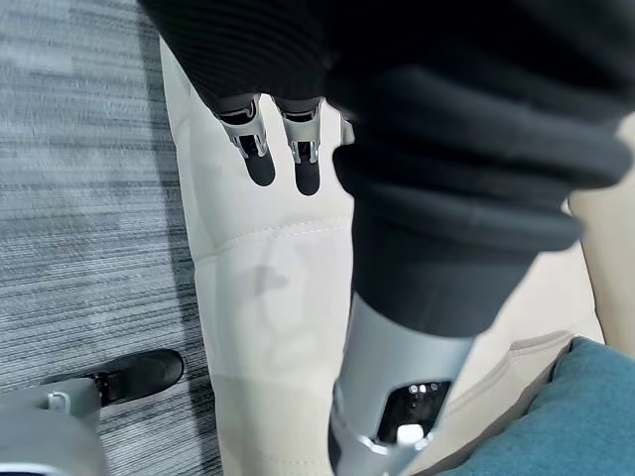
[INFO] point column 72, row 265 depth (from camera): 54.9 cm
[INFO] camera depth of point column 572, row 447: 28.8 cm
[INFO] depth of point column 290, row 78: 8.0 cm
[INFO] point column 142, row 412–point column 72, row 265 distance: 28.9 cm
